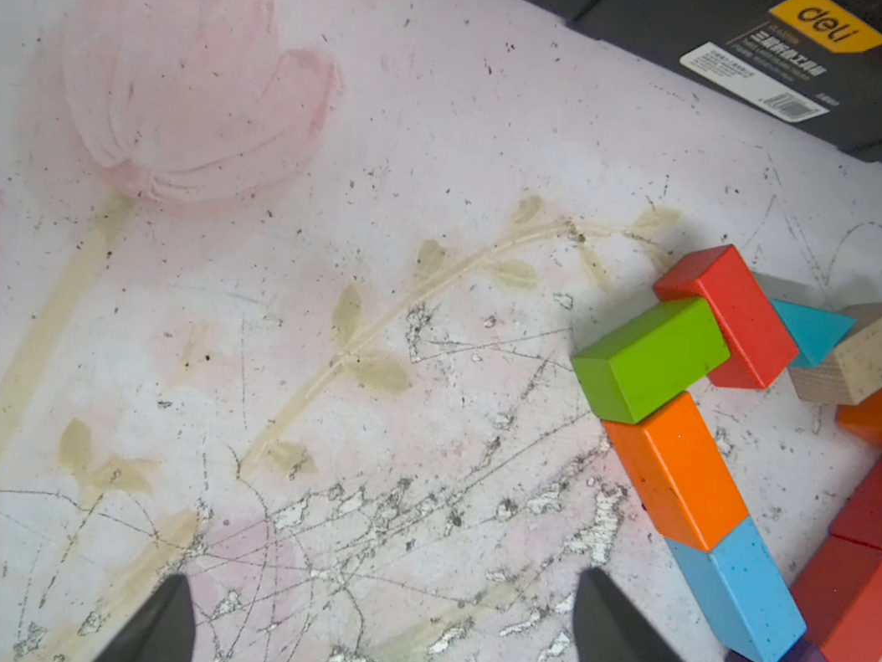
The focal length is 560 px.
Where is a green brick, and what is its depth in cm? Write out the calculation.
Location: (661, 352)
Endpoints: (587, 400), (716, 321)
Apparent size = √((716 - 587)² + (400 - 321)²) = 151 px
True size ≈ 6.7 cm
Depth = focal length × true size / apparent size = 560 × 6.7 / 151 = 24.8 cm
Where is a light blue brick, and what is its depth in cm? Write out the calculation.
Location: (751, 610)
Endpoints: (703, 612), (779, 573)
Apparent size = √((779 - 703)² + (612 - 573)²) = 85 px
True size ≈ 3.7 cm
Depth = focal length × true size / apparent size = 560 × 3.7 / 85 = 24.4 cm
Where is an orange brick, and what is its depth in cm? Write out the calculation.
Location: (667, 450)
Endpoints: (650, 416), (715, 545)
Apparent size = √((715 - 650)² + (545 - 416)²) = 144 px
True size ≈ 6.0 cm
Depth = focal length × true size / apparent size = 560 × 6.0 / 144 = 23.3 cm
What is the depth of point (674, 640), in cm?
26.9
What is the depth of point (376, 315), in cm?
24.8
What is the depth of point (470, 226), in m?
0.26
